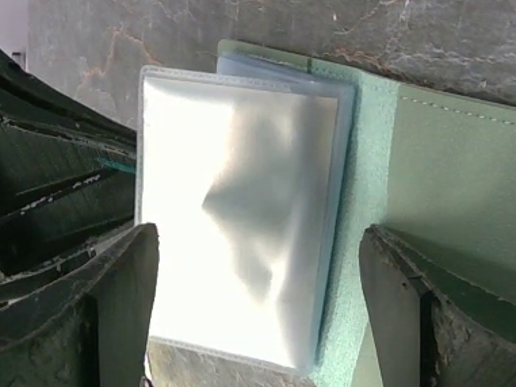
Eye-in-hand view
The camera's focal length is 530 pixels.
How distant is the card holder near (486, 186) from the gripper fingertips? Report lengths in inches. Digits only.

2.4

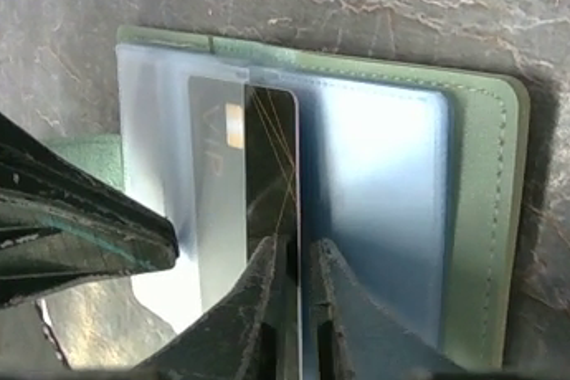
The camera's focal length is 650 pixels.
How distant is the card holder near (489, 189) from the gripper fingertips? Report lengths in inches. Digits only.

1.9

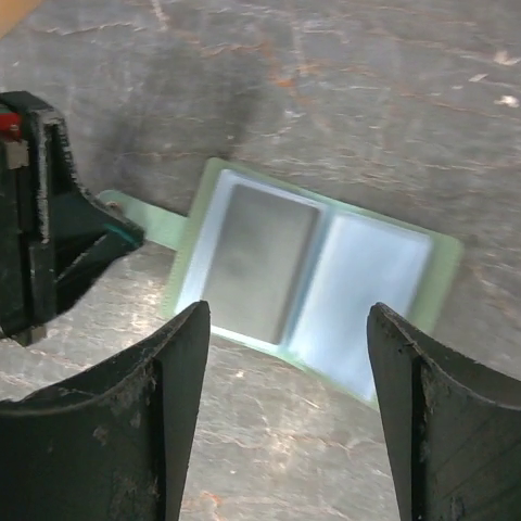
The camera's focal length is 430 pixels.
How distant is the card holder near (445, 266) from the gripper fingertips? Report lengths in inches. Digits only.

5.8

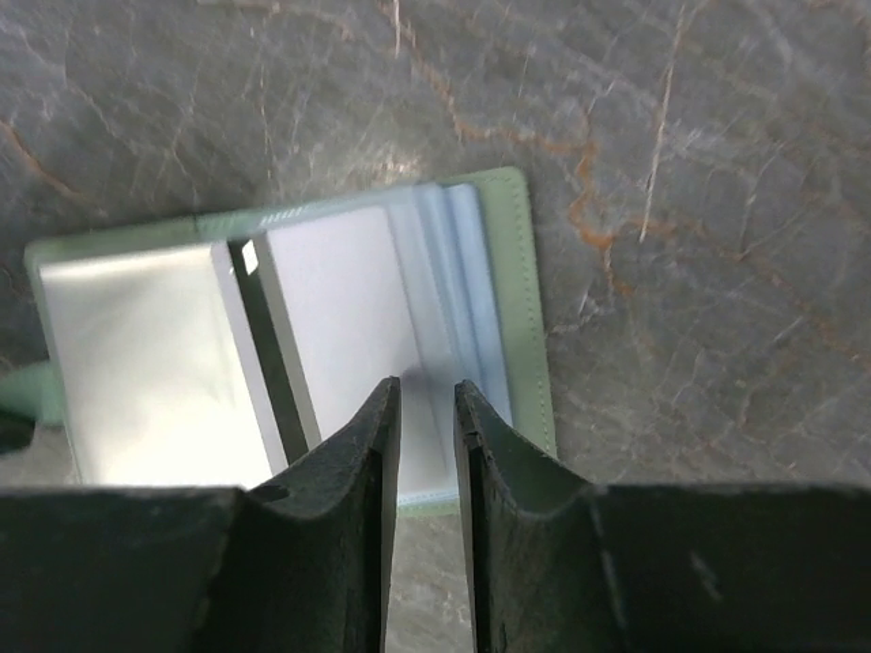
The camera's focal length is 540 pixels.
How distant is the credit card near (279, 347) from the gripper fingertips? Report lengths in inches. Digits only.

1.9

